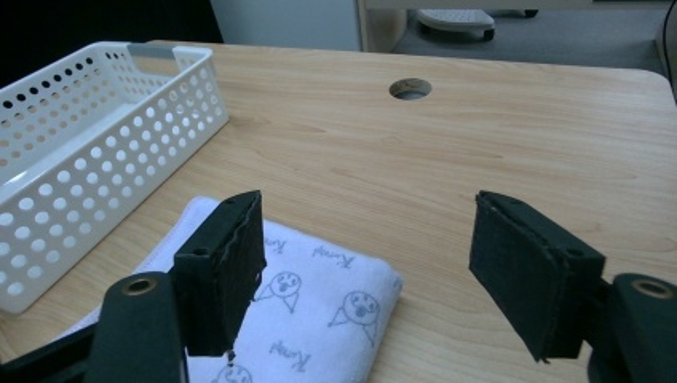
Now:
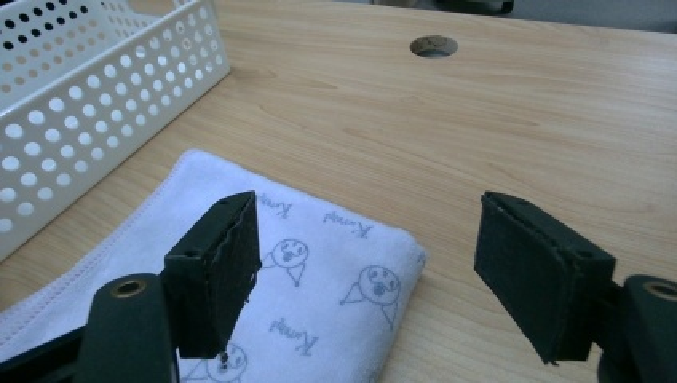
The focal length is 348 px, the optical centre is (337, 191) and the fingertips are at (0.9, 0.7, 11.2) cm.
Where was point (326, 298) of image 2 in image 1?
[317, 322]
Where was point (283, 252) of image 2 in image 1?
[279, 284]
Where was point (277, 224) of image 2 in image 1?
[274, 259]
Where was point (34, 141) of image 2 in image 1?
[61, 196]
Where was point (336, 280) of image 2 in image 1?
[324, 305]
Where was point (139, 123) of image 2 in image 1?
[150, 173]
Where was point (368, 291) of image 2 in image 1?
[351, 313]
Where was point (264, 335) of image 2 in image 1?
[265, 357]
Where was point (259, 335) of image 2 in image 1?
[261, 357]
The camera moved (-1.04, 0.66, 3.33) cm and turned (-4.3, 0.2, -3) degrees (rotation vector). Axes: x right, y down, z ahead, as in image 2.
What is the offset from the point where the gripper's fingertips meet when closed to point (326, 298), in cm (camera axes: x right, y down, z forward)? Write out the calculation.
In image 1: (317, 322)
Lens distortion: small
Corrected for the turn = (317, 322) rotated by (4.3, -0.2, 3) degrees = (310, 292)
Disparity in x = 310 - 326 = -16 px
Pixels from centre = 310 - 337 = -27 px
Depth = (focal length * move right - pixels from centre * move ahead) / disparity = (348 * (-1.04) - (-27) * 3.33) / (-16) = (-361.92 - (-89.91)) / (-16) = -272.01 / (-16) = 17.0 cm
Right of the camera = (x - centre x) * depth / focal length = (326 - 337) * 17.0 / 348 = -0.5 cm
Down from the camera = (y - centre y) * depth / focal length = (298 - 191) * 17.0 / 348 = 5.2 cm
From the fingertips = (right, down, depth) - fingertips = (-0.5, 5.2, 17.0) - (0.9, 0.7, 11.2) = (-1.4, 4.5, 5.8) cm
Is that point where the fingertips would close? no
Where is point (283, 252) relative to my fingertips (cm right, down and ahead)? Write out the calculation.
In image 1: (279, 284)
Lens distortion: small
Corrected for the turn = (279, 284) rotated by (4.3, -0.2, 3) degrees = (275, 253)
Disparity in x = 275 - 283 = -8 px, too small to triangulate
Estimated depth: about 18.4 cm
Right of the camera = (x - centre x) * depth / focal length = (283 - 337) * 18.4 / 348 = -2.9 cm
Down from the camera = (y - centre y) * depth / focal length = (252 - 191) * 18.4 / 348 = 3.2 cm
From the fingertips = (right, down, depth) - fingertips = (-2.9, 3.2, 18.4) - (0.9, 0.7, 11.2) = (-3.8, 2.5, 7.2) cm
Is that point where the fingertips would close? no
